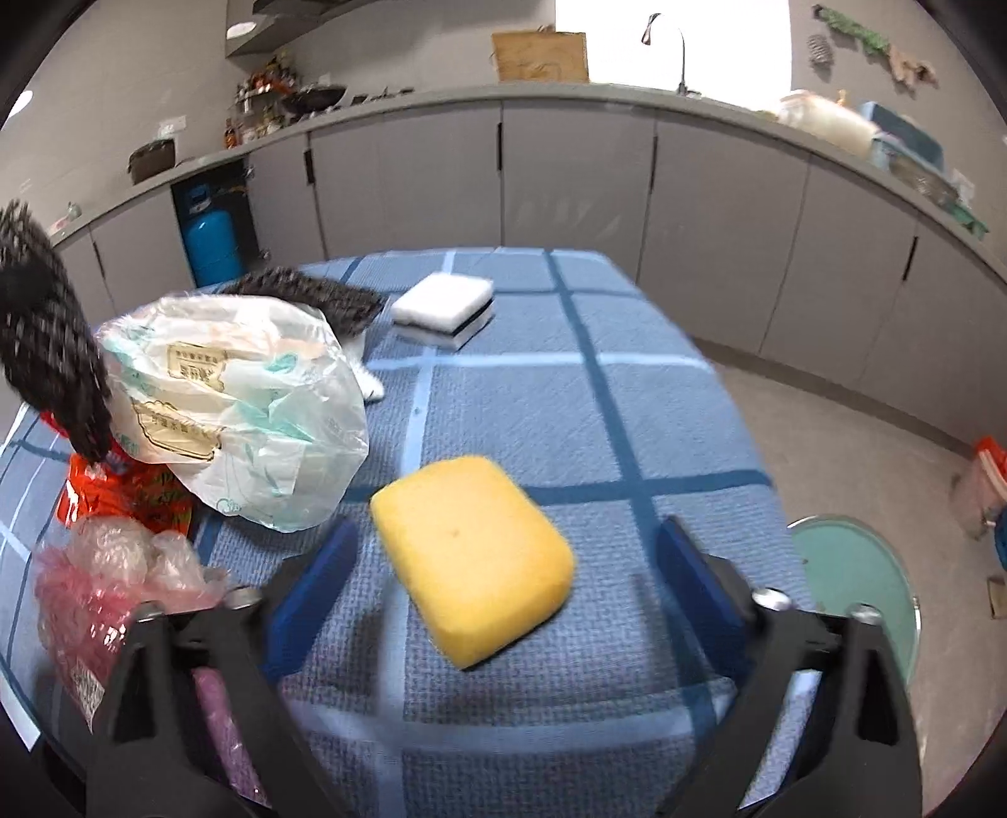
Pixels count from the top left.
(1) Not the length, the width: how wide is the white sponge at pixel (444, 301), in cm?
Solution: 7
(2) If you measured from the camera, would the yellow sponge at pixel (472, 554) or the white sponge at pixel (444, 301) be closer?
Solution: yellow sponge
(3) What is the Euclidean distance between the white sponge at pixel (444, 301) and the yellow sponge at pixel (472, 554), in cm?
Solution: 19
